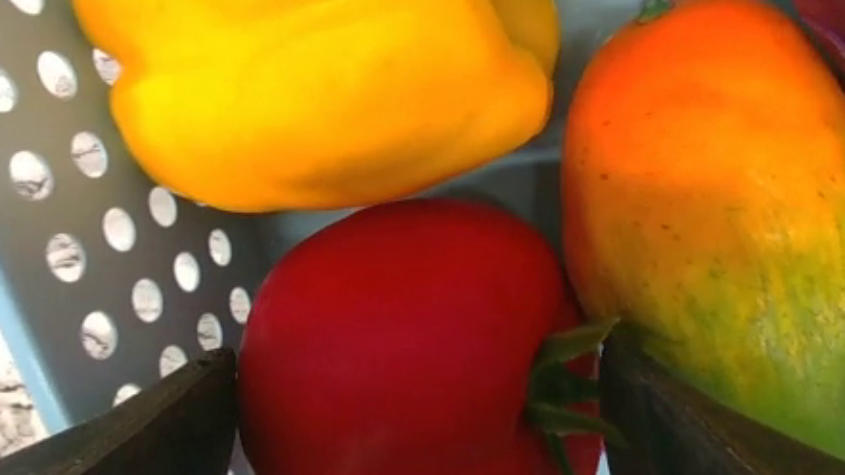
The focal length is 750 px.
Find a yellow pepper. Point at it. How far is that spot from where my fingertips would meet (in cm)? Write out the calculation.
Where the fingertips would meet: pixel (422, 368), depth: about 14.9 cm
Yellow pepper: pixel (303, 0), depth: about 11.1 cm
Forward = object depth - fingertip depth = 11.1 - 14.9 = -3.8 cm
Right of the fingertips: about -1.6 cm
Down from the fingertips: about -6.0 cm
Distance = sqrt(forward^2 + right^2 + down^2) = sqrt((-3.8)^2 + (-1.6)^2 + (-6.0)^2) = 7.3 cm
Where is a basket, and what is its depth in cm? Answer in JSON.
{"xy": [112, 278], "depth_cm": 13.8}
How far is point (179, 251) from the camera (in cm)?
15.9
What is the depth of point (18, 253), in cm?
11.9
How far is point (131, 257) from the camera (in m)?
0.144
